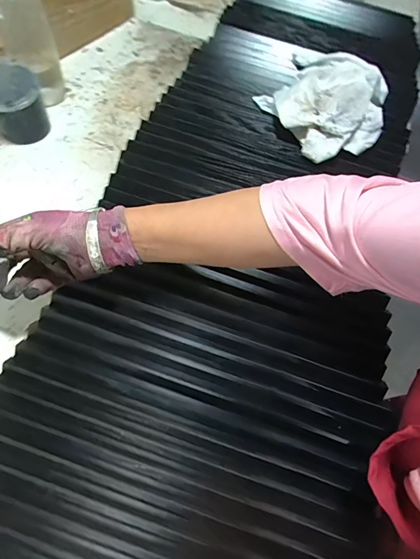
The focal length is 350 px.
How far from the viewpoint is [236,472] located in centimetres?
34.0

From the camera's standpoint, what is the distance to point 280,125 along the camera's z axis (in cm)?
54.7

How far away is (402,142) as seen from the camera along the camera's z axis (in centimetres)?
57.5

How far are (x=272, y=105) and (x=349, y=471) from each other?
0.523m

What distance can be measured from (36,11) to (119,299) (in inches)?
16.83

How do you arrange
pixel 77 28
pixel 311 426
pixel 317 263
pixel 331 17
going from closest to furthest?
pixel 317 263, pixel 311 426, pixel 77 28, pixel 331 17

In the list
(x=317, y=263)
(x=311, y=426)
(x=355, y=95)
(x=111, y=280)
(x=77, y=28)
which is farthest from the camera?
(x=77, y=28)

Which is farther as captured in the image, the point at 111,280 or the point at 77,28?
the point at 77,28

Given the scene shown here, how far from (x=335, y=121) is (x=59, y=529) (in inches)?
23.05

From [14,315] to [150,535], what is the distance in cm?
28.7

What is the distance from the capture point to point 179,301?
415 millimetres

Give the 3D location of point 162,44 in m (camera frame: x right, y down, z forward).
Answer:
(-0.099, -0.486, 0.731)

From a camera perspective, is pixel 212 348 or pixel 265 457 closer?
pixel 265 457

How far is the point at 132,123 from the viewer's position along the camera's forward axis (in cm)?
60.7

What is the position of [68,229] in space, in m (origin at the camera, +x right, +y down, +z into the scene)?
(-0.130, -0.046, 0.327)

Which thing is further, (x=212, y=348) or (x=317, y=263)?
(x=212, y=348)

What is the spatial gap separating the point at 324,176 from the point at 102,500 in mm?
360

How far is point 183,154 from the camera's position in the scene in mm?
523

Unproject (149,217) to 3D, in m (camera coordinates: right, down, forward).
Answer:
(-0.059, -0.060, 0.342)

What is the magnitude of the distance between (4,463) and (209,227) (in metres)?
0.288

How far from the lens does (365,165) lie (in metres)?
0.545

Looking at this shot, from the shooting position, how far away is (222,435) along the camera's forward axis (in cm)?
35.9

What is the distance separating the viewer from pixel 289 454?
358 millimetres
